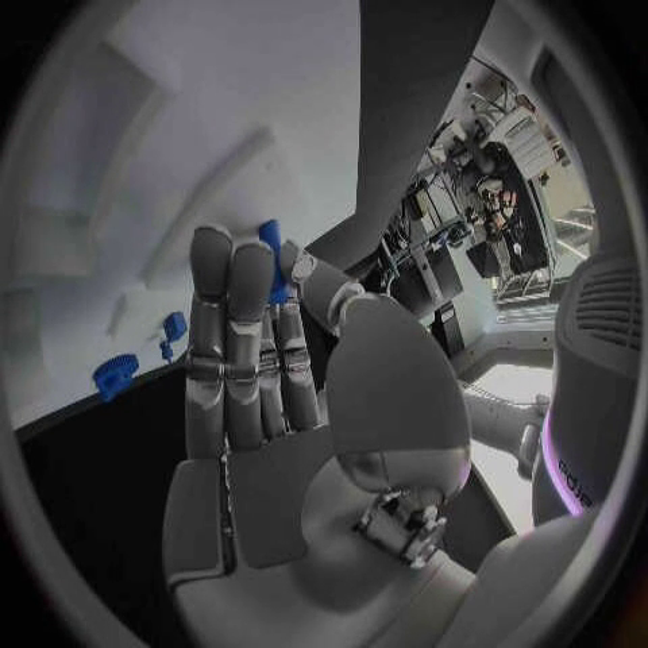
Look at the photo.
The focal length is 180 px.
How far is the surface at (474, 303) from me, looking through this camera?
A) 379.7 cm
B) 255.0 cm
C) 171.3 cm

B)

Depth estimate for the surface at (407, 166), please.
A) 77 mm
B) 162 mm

B)

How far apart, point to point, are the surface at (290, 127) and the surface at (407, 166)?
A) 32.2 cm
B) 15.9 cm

B)

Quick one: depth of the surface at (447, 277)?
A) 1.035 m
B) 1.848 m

A)

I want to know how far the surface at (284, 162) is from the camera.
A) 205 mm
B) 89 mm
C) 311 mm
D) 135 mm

B)

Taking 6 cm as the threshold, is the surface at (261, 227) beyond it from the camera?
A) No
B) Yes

B)

